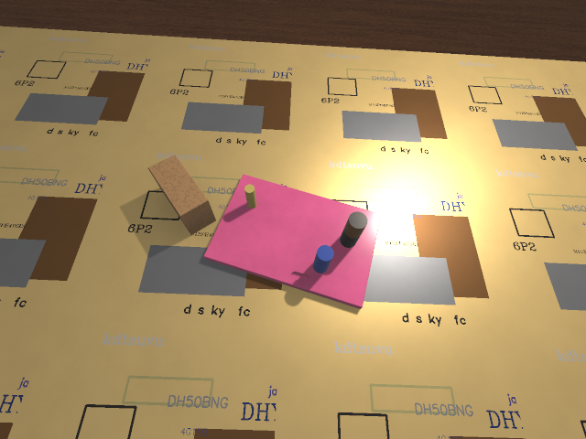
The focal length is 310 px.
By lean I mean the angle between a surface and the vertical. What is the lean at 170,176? 90 deg
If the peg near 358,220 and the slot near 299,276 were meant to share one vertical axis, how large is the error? 0.065 m
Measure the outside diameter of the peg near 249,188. 0.010 m
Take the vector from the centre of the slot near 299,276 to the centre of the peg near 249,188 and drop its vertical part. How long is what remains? 0.095 m
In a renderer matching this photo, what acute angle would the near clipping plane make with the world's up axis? 63 deg
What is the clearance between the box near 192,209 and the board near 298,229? 0.007 m
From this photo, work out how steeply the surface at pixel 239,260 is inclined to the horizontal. 0 deg
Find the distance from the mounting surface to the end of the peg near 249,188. 0.032 m
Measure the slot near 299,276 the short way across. 0.008 m
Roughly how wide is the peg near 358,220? 0.017 m
